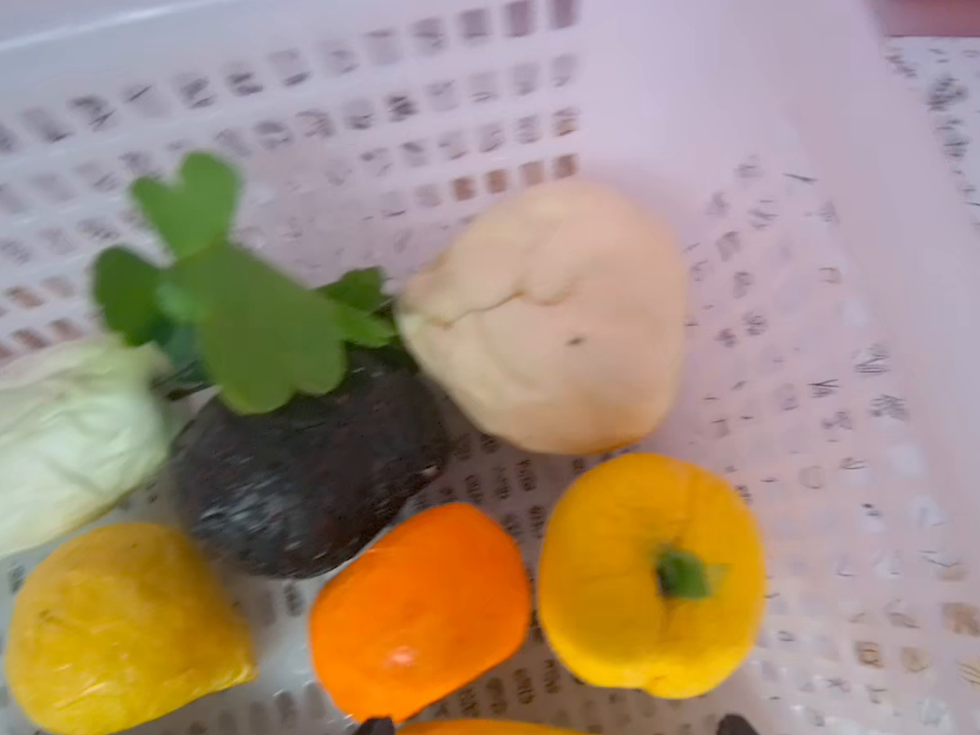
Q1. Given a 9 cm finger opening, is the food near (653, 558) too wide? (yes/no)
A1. no

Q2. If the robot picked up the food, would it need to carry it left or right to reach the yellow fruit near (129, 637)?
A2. left

